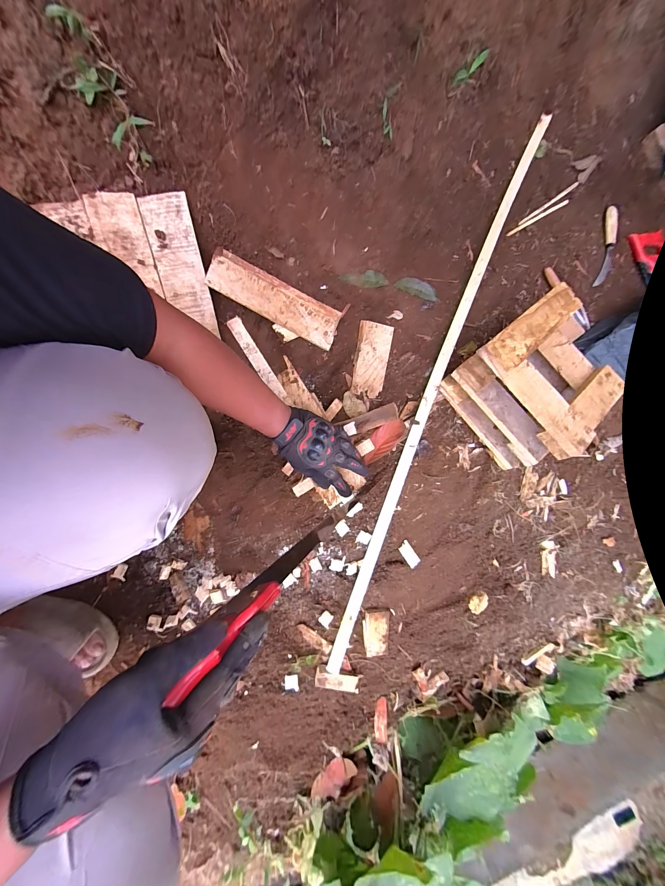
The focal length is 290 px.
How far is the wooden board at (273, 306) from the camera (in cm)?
62.5
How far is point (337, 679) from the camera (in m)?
0.61
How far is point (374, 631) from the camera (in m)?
0.61
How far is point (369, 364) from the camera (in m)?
0.66
